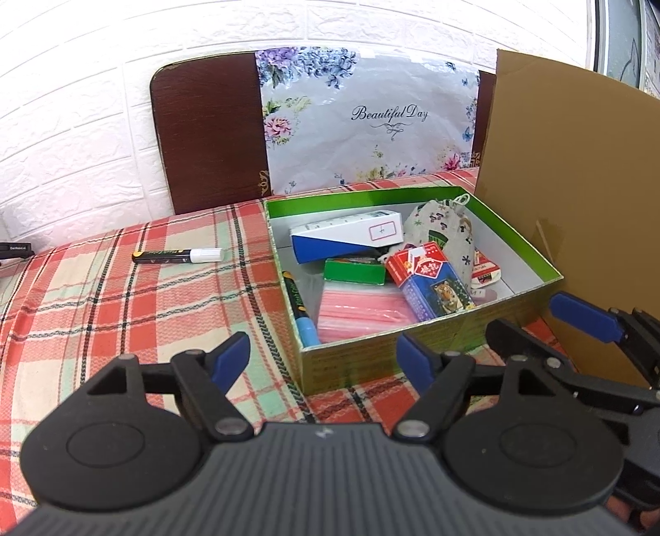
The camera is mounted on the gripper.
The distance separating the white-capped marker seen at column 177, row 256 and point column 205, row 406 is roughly 33.2 centimeters.
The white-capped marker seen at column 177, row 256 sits 35.7 centimeters from the camera.
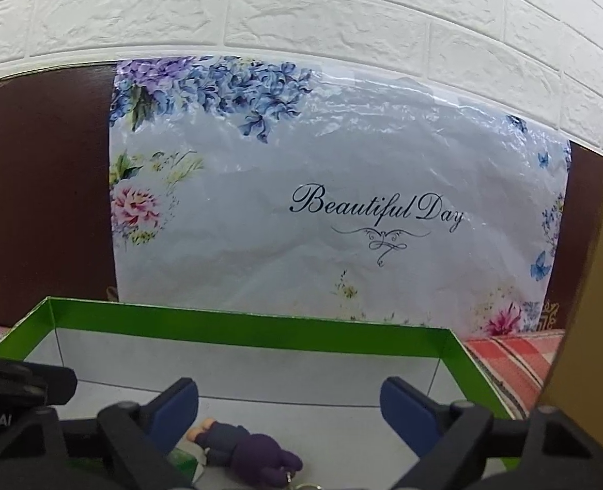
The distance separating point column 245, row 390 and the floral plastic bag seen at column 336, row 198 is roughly 17.7 centimeters.
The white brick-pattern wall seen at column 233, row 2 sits 29.4 centimeters from the camera.
